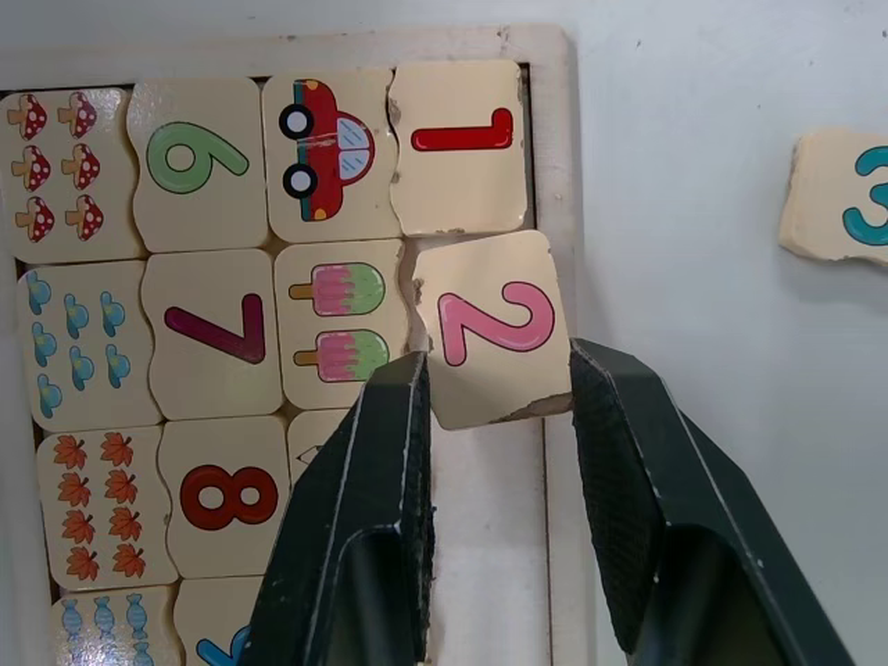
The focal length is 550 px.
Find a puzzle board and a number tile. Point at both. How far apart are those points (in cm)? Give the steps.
Puzzle board: pixel (219, 326), depth ≈ 11.8 cm
Number tile: pixel (486, 294), depth ≈ 10.2 cm
Difference across the image ≈ 5.6 cm
Depth difference = 11.8 - 10.2 = 1.6 cm
Straight-line distance = sqrt(difference across the image^2 + depth difference^2) = sqrt(5.6^2 + 1.6^2) = 5.8 cm
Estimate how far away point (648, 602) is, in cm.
6.5
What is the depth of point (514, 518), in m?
0.12
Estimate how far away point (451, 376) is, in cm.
9.8
